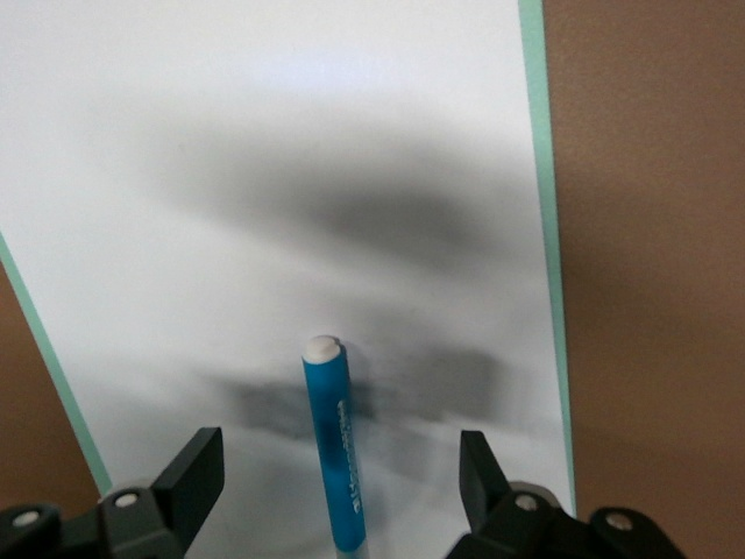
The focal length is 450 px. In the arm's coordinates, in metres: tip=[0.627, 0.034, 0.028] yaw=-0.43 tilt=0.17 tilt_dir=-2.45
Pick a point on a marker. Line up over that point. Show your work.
Marker: at (332, 455)
Going straight down, the gripper lands at: (351, 416)
Gap right in the image ≈ -0.008 m
Gap up in the image ≈ -0.018 m
Image right, in the arm's axes = (cos(yaw), sin(yaw)) = (cos(-0.43), sin(-0.43)) = (0.909, -0.417)
Image up, in the arm's axes = (-sin(yaw), cos(yaw)) = (0.417, 0.909)
Move = gap right * image right + gap up * image up = -0.008 * (0.909, -0.417) + (-0.018) * (0.417, 0.909) = (-0.015, -0.013) m
Goal = tip + move = (0.627, 0.034) + (-0.015, -0.013) = (0.612, 0.021) m
Length of the move = sqrt((-0.015)^2 + (-0.013)^2) = 0.01985 m
Lined up to begin with (within 0.02 m)? 0.01985 < 0.02, so yes
